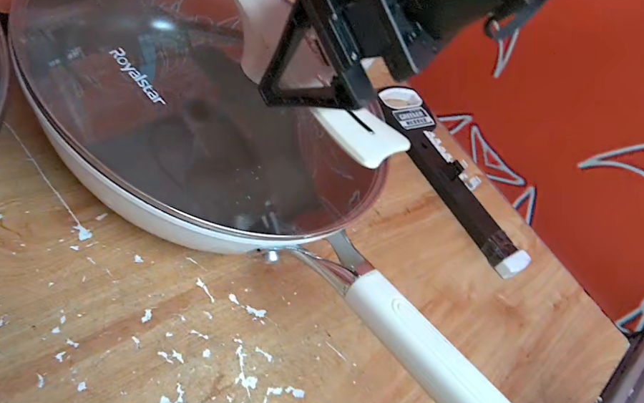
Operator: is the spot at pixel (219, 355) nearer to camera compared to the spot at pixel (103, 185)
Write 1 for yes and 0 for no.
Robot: 0
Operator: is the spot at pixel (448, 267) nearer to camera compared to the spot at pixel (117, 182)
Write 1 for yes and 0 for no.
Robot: 0
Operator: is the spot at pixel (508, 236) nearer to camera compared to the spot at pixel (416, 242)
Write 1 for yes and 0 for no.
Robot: 0
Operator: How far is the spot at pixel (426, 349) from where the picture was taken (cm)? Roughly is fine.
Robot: approx. 30 cm
